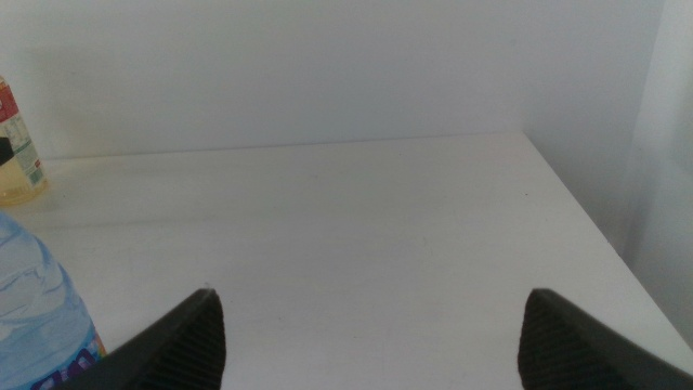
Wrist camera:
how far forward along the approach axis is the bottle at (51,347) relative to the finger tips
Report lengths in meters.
0.095 m

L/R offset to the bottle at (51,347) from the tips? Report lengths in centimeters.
14.8 cm left

